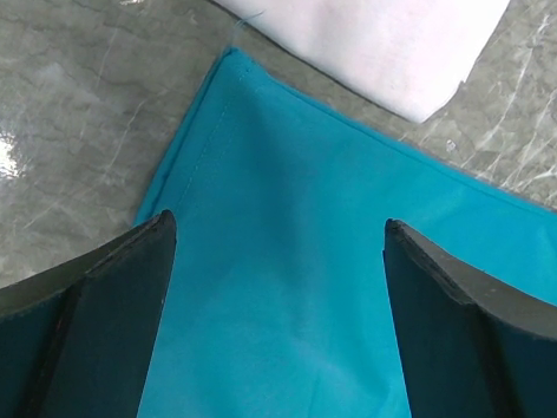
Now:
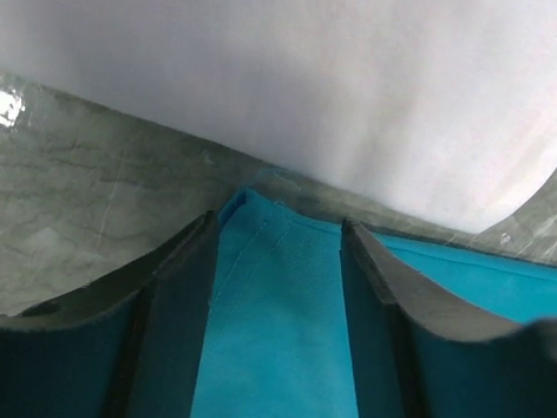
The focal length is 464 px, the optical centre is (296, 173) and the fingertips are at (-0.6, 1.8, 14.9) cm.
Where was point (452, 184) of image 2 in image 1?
[396, 63]
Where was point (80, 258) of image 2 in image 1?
[80, 97]
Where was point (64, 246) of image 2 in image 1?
[67, 83]
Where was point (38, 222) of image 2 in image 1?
[48, 55]
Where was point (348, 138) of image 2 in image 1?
out of view
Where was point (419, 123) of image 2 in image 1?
out of view
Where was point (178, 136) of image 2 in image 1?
out of view
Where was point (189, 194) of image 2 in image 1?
[176, 50]
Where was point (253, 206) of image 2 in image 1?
[229, 76]
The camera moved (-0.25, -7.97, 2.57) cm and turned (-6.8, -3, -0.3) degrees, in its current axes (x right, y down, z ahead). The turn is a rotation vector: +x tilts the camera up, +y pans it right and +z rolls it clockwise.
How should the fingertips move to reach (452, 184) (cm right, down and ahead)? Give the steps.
Match in image 1: (396, 63)
Lens distortion: small
Without the rotation = (396, 63) rotated by (6.8, 3, 0.3) degrees = (427, 2)
Parallax in y = 2 - 184 = -182 px
Pixels from centre = 2 - 173 = -171 px
Depth = (focal length * move down - pixels from centre * move ahead) / parallax = (464 * (-7.97) - (-171) * 2.57) / (-182) = (-3698.08 - (-439.47)) / (-182) = -3258.61 / (-182) = 17.9 cm
Right of the camera = (x - centre x) * depth / focal length = (452 - 296) * 17.9 / 464 = 6.0 cm
Down from the camera = (y - centre y) * depth / focal length = (184 - 173) * 17.9 / 464 = 0.4 cm
Offset = (right, down, depth) - fingertips = (6.0, 0.4, 17.9) - (-0.6, 1.8, 14.9) = (6.6, -1.4, 3.0) cm
If I closed now, would that point be between the fingertips? no
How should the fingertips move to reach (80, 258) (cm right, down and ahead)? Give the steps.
Match in image 1: (80, 97)
Lens distortion: small
Without the rotation = (80, 97) rotated by (6.8, 3, 0.3) degrees = (104, 40)
Parallax in y = 40 - 258 = -218 px
Pixels from centre = 40 - 173 = -133 px
Depth = (focal length * move down - pixels from centre * move ahead) / parallax = (464 * (-7.97) - (-133) * 2.57) / (-218) = (-3698.08 - (-341.81)) / (-218) = -3356.27 / (-218) = 15.4 cm
Right of the camera = (x - centre x) * depth / focal length = (80 - 296) * 15.4 / 464 = -7.2 cm
Down from the camera = (y - centre y) * depth / focal length = (258 - 173) * 15.4 / 464 = 2.8 cm
Offset = (right, down, depth) - fingertips = (-7.2, 2.8, 15.4) - (-0.6, 1.8, 14.9) = (-6.6, 1.0, 0.5) cm
If I closed now, would that point be between the fingertips? no
